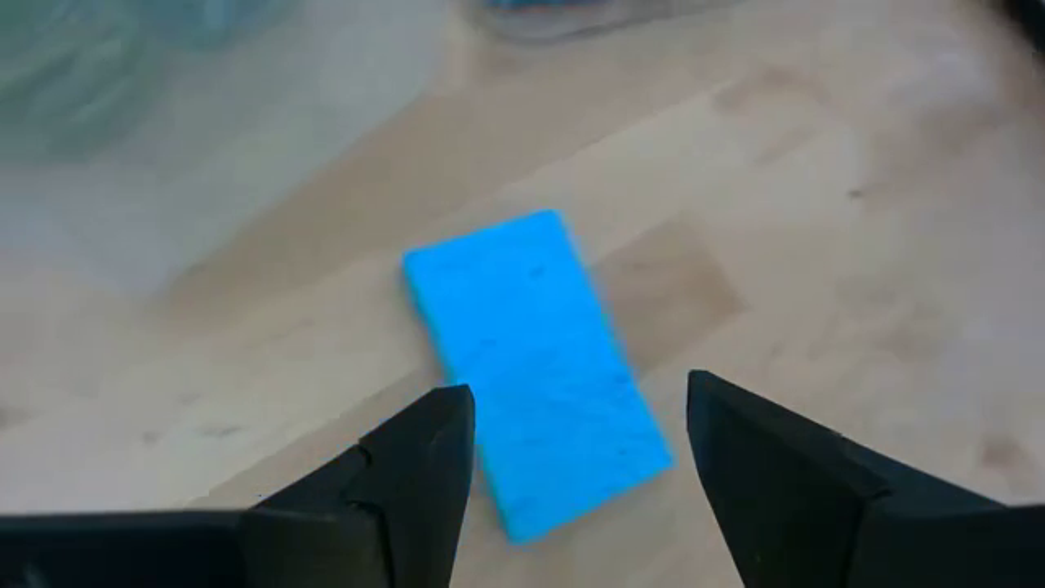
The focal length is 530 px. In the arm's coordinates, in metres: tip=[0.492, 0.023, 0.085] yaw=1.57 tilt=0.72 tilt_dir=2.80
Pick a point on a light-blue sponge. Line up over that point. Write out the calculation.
Light-blue sponge: at (567, 435)
Where the gripper would land: (500, 421)
Gap right in the image ≈ 0.022 m
Gap up in the image ≈ -0.004 m
Image right, in the arm's axes = (cos(yaw), sin(yaw)) = (cos(1.57), sin(1.57)) = (0.001, 1.000)
Image up, in the arm's axes = (-sin(yaw), cos(yaw)) = (-1.000, 0.001)
Move = gap right × image right + gap up × image up = 0.022 × (0.001, 1.000) + (-0.004) × (-1.000, 0.001) = (0.004, 0.022) m
Goal = tip + move = (0.492, 0.023) + (0.004, 0.022) = (0.496, 0.045) m
Length of the move = √(0.004² + 0.022²) = 0.022 m
Lined up before the move (within 0.02 m)? 0.022 ≥ 0.02, so no
